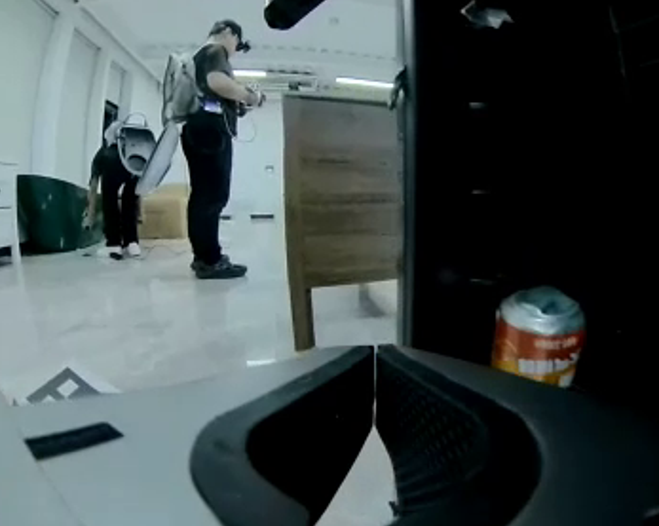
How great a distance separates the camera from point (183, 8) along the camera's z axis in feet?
8.83

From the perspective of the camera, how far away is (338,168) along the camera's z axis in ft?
2.52

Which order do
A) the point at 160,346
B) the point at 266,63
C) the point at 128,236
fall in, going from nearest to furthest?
the point at 160,346
the point at 128,236
the point at 266,63

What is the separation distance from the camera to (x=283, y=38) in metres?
3.72

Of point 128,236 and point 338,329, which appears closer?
point 338,329

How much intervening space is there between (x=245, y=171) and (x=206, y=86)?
4620mm

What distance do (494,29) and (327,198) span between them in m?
0.64

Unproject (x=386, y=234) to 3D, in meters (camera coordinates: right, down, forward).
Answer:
(0.166, -0.081, 0.827)

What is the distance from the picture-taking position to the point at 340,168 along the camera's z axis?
0.77 m

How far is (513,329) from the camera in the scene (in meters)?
0.16

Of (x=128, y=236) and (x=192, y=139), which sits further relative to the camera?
(x=128, y=236)

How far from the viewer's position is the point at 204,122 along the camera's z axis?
141.3 cm

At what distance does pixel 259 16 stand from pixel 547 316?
4565mm

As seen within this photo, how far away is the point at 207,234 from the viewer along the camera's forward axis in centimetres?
162.7

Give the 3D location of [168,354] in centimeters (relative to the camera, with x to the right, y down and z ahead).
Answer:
(-50.3, 29.5, 87.8)

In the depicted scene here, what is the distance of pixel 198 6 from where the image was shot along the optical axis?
8.807ft

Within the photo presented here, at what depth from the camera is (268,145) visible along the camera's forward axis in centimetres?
567.2

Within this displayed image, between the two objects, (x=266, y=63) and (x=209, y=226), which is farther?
(x=266, y=63)

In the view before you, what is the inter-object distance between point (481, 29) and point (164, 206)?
371.6 centimetres

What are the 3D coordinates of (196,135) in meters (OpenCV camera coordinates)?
(-0.752, -0.659, 1.435)

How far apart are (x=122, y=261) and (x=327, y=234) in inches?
79.63

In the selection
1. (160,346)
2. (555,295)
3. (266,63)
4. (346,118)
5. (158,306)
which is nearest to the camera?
(555,295)

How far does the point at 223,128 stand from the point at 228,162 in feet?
0.64
